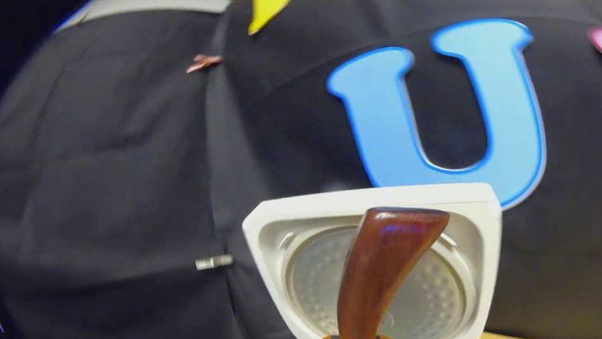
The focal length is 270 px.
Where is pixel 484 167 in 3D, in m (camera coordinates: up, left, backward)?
(0.016, -0.235, -0.279)

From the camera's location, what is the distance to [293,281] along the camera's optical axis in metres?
0.22

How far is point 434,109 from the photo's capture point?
1.034 feet

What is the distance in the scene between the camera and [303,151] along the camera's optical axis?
527 mm

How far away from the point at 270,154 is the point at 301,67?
0.24m

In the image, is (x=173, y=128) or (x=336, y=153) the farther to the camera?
(x=173, y=128)

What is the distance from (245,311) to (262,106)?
0.60m

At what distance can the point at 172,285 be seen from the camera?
57.9 cm

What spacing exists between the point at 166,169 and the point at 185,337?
0.58 meters

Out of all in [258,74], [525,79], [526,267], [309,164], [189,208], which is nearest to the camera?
[525,79]

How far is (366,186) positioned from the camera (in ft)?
1.41

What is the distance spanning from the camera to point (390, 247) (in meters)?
0.08

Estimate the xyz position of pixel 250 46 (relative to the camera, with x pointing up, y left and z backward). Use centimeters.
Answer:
(36.6, 14.1, -59.9)

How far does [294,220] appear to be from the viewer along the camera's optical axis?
0.20m

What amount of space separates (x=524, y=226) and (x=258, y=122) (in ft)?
1.95

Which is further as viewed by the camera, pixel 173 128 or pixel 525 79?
pixel 173 128

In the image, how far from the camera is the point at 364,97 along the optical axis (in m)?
0.39

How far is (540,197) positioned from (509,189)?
1.90 inches

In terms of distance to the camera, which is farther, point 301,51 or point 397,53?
point 301,51

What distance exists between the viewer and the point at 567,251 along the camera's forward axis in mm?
198

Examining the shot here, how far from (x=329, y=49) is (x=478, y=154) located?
312 millimetres

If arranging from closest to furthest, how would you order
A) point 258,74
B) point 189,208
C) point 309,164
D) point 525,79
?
point 525,79
point 309,164
point 258,74
point 189,208

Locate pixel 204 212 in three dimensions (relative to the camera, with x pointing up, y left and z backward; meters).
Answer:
(-0.122, 0.276, -0.694)
